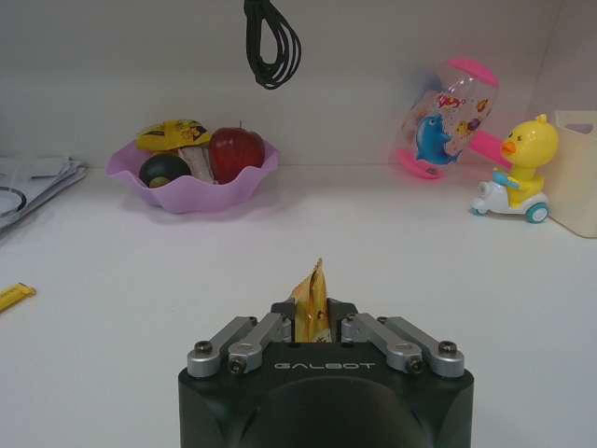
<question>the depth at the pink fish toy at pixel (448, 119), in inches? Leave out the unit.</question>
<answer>20.1</answer>
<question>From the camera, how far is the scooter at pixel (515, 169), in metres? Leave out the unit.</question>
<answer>0.437</answer>
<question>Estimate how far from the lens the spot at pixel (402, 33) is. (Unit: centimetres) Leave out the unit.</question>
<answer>53.4</answer>
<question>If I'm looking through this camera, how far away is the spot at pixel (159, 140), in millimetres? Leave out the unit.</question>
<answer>474</answer>
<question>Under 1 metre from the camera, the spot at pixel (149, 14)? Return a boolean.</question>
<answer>true</answer>
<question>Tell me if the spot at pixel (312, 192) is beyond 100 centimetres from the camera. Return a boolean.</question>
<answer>false</answer>
